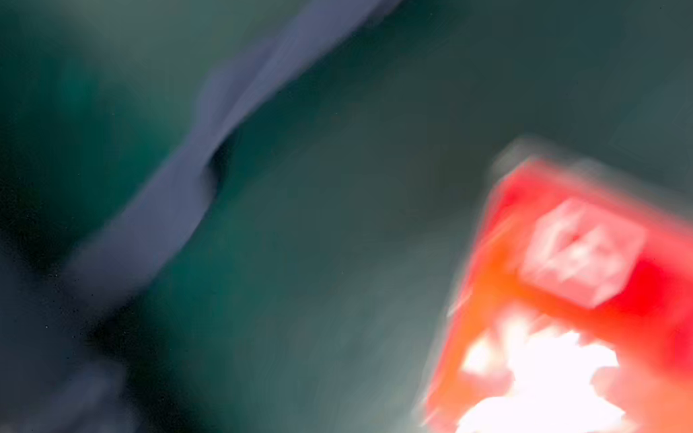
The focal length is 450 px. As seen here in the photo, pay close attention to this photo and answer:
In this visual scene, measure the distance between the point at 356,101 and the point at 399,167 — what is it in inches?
0.87

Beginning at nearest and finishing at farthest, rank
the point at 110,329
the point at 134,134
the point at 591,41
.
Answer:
the point at 591,41
the point at 134,134
the point at 110,329

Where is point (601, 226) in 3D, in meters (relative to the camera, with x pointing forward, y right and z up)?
(0.106, 0.066, -0.002)

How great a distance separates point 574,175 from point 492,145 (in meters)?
0.024

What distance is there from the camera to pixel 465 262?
130 mm

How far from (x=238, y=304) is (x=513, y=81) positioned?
0.120 m

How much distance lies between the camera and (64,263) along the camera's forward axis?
20.4cm

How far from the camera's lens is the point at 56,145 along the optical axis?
20.1 centimetres

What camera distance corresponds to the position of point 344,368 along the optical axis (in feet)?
0.522

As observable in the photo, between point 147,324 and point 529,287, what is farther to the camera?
point 147,324

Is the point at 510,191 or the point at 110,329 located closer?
the point at 510,191

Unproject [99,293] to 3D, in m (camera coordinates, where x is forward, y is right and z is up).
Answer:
(0.200, -0.089, -0.028)

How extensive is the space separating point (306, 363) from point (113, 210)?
9.1 centimetres

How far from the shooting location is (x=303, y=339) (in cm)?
16.5

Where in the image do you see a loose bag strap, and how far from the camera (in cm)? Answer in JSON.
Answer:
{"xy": [256, 80], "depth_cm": 15.2}

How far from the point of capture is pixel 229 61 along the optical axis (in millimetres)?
157

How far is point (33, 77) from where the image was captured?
19.9cm

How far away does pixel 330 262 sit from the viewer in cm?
15.4
